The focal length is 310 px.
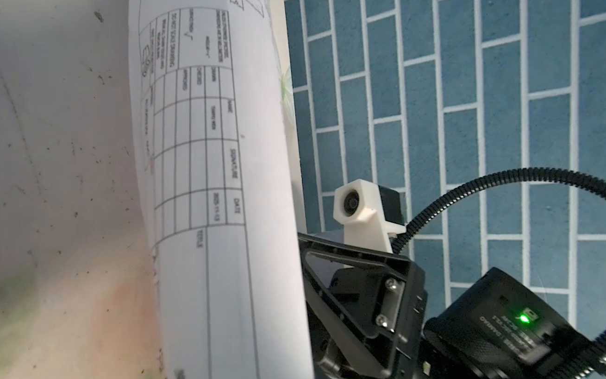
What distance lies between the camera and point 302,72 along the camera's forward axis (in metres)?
0.481

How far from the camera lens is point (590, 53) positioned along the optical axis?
40.2cm

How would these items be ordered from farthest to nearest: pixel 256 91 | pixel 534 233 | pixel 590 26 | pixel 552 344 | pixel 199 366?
pixel 534 233
pixel 590 26
pixel 552 344
pixel 256 91
pixel 199 366

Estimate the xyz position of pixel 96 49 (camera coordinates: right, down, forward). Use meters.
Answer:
(-0.098, -0.062, 0.132)

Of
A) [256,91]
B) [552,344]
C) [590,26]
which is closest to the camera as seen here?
[256,91]

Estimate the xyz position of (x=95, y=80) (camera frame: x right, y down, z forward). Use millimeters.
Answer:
(-98, -48, 130)

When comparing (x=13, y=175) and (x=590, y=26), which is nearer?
(x=13, y=175)

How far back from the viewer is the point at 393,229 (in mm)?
269

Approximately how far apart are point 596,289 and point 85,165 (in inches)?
21.50

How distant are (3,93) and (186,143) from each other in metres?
0.081

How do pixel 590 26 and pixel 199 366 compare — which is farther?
pixel 590 26

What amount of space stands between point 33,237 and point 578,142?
1.697ft

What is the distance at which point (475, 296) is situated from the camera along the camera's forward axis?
0.227 meters

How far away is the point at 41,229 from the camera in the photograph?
0.341 feet

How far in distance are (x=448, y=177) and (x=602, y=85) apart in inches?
6.45

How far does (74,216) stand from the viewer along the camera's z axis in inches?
4.63

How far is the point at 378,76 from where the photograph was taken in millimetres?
457

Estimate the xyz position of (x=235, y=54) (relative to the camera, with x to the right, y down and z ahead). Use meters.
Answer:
(-0.022, -0.039, 0.095)

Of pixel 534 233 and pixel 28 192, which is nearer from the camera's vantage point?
pixel 28 192

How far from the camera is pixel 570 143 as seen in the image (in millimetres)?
419

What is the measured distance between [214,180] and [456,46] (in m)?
0.441

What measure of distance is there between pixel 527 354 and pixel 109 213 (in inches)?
9.93

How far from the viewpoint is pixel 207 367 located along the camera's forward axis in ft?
0.202
